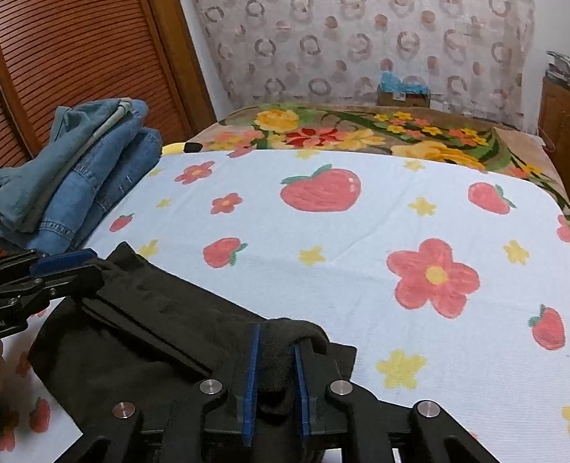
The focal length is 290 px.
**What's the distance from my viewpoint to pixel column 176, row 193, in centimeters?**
Somewhere near 34.4 centimeters.

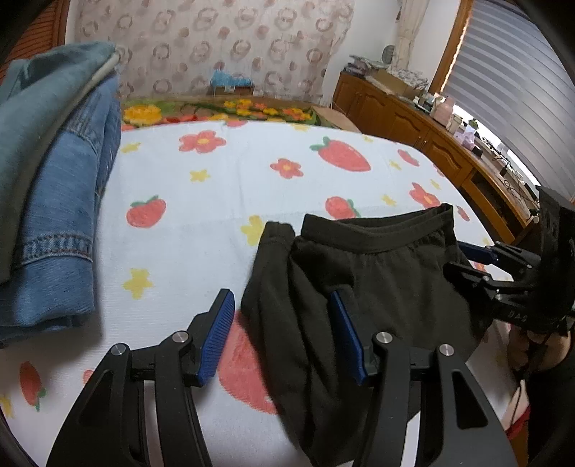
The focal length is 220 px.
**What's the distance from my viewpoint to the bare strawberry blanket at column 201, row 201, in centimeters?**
Somewhere near 16.6 centimeters.

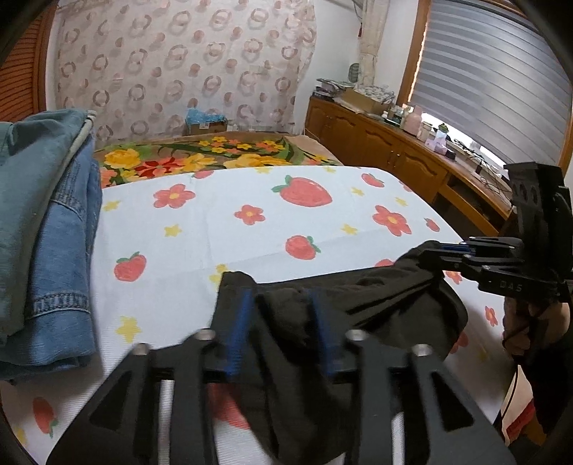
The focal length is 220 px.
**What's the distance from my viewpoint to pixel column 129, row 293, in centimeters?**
Somewhere near 14.8 centimeters.

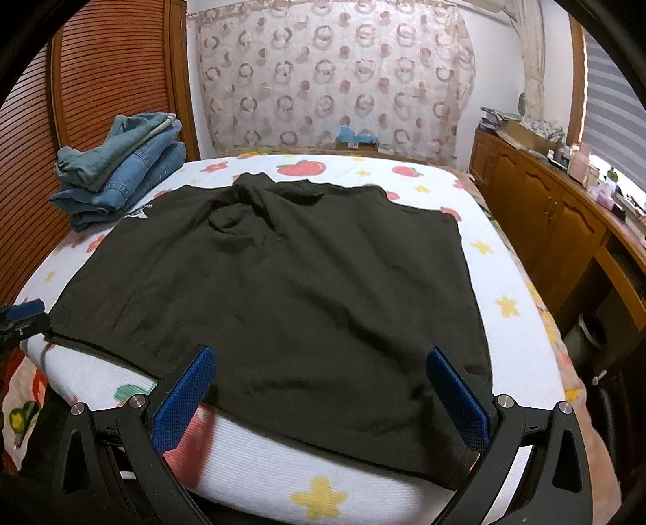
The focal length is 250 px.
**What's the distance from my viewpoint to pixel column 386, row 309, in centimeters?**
Somewhere near 19.8 centimeters.

